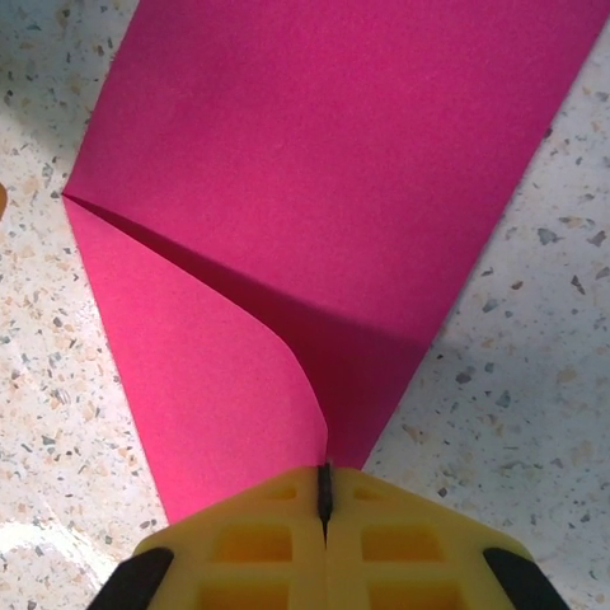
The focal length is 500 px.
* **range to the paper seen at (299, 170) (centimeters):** 11.1
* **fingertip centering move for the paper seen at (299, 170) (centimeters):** left 0.6, up 5.1
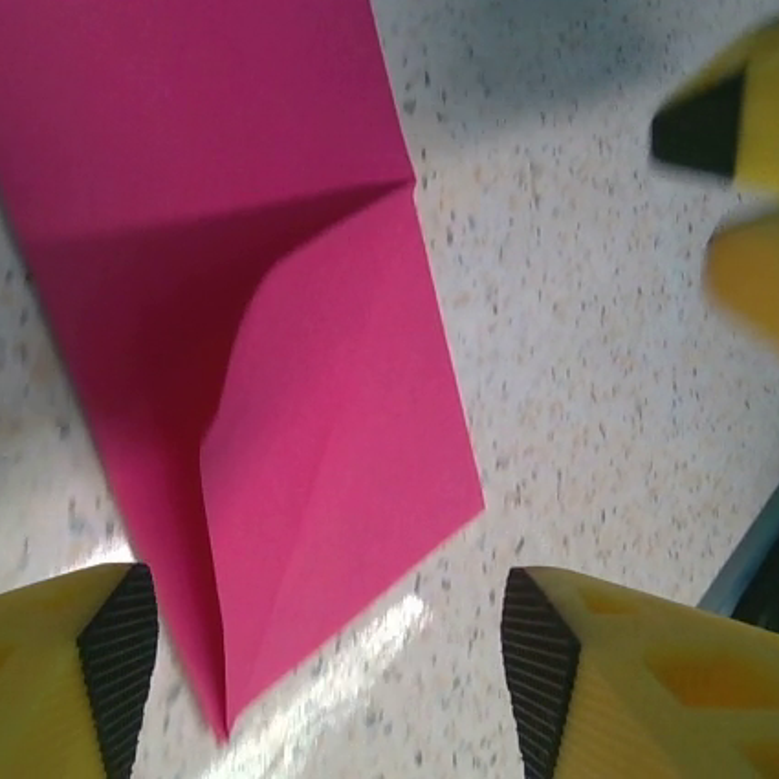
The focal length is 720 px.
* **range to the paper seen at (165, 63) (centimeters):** 13.3
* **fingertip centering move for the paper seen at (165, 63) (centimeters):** left 3.1, up 5.8
